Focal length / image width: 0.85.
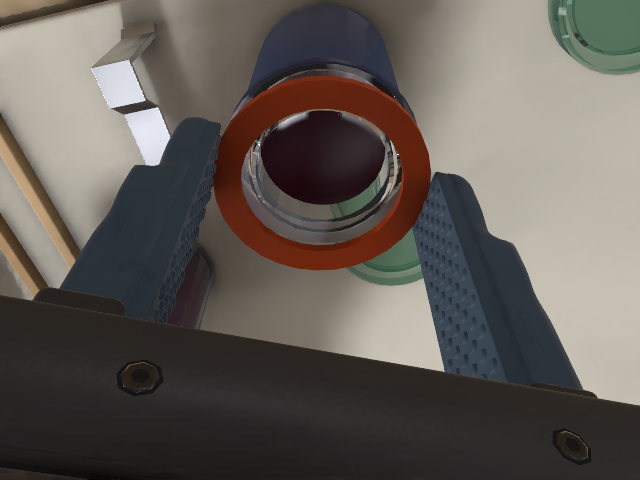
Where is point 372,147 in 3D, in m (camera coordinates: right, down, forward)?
(0.016, -0.028, 0.167)

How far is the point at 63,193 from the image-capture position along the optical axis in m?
0.262

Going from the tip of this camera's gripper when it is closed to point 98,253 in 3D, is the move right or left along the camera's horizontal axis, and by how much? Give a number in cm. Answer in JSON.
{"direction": "left", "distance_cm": 3.7}

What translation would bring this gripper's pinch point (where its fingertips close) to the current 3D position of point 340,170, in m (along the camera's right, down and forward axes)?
(0.006, -0.005, 0.020)

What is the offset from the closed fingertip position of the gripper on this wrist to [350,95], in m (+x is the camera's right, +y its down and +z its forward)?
(0.007, -0.018, -0.018)

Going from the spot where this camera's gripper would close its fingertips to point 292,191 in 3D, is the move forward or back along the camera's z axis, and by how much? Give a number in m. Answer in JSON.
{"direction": "forward", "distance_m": 0.024}

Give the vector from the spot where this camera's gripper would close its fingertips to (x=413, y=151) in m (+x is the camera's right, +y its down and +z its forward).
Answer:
(0.024, -0.006, -0.008)

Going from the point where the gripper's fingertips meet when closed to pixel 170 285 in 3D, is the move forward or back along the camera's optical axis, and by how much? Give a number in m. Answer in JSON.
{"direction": "back", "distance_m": 0.055}

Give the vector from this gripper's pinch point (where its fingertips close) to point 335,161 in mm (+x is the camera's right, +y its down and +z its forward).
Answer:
(4, -7, 18)

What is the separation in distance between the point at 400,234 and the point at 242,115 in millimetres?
57

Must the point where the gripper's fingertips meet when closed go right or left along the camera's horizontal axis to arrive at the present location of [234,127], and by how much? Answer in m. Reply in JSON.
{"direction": "left", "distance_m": 0.022}

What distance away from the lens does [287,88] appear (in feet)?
0.435

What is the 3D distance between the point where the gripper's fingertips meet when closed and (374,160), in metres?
0.025

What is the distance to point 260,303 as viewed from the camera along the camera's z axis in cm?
30.1

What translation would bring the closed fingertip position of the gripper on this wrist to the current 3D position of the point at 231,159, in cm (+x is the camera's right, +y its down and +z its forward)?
(-2.4, -0.4, -0.8)

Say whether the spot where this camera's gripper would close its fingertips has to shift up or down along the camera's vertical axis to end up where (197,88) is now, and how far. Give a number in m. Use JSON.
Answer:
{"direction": "up", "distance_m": 0.047}

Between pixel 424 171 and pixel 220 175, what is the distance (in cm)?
5.5

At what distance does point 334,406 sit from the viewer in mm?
61

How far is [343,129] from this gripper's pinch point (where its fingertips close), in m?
0.021

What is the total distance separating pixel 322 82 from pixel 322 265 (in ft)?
0.185
